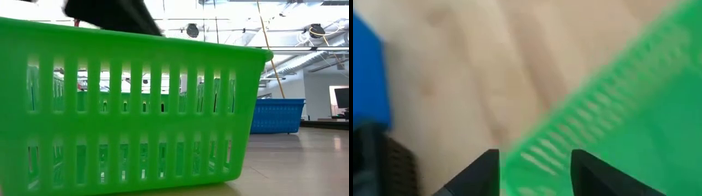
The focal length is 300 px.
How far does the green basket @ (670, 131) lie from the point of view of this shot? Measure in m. 0.19
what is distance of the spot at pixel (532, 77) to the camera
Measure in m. 0.25
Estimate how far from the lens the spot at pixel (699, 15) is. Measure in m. 0.16
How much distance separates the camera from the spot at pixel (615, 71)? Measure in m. 0.16
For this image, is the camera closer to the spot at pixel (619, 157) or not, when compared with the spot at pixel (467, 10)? yes
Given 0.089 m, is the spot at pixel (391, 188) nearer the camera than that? no
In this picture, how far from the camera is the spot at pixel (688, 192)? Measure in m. 0.17
